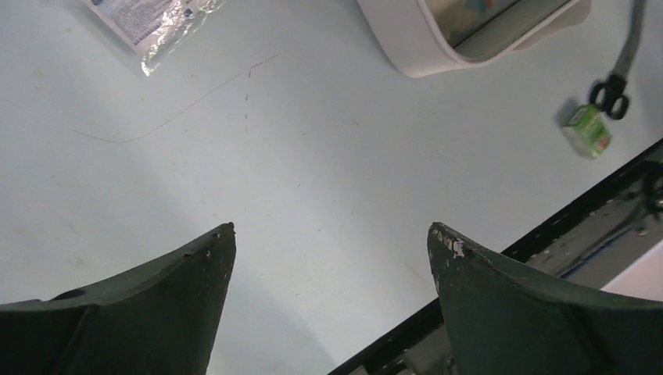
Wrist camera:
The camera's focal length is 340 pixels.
Of pixel (374,159) and pixel (169,80), the more distant from the viewpoint is pixel (374,159).
Of pixel (69,145) and pixel (492,30), the more distant from the viewpoint is pixel (492,30).
Pixel (205,189) sits 288 millimeters from the camera.
The distance between the lens and pixel (424,48) is 260 millimeters.
Along the camera's viewing axis, pixel (213,60) is 270 millimeters out.
